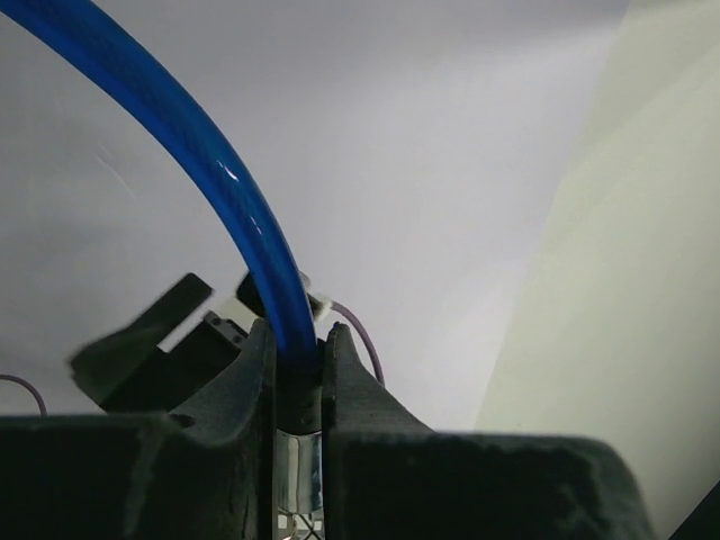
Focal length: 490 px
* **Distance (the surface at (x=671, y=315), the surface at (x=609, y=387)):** 21.1 cm.
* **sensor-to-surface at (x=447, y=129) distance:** 70.7 cm.
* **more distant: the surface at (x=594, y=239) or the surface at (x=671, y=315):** The surface at (x=671, y=315).
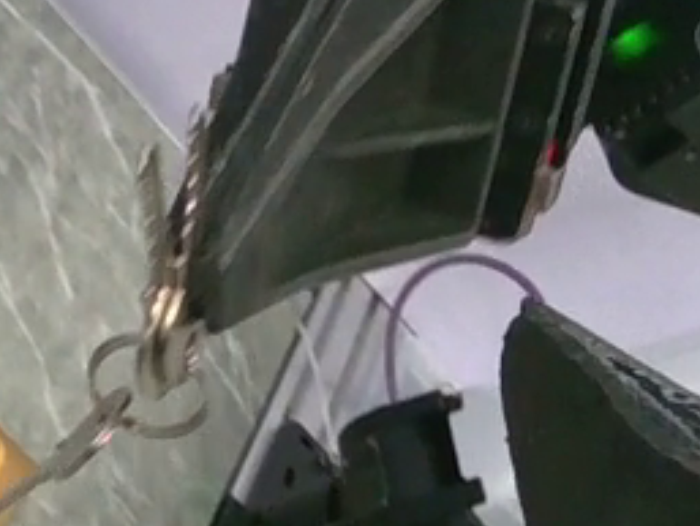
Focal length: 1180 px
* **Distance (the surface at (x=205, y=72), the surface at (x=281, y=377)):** 23.0 cm.
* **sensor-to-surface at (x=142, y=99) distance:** 81.7 cm.
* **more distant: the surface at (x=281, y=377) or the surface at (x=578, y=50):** The surface at (x=281, y=377).
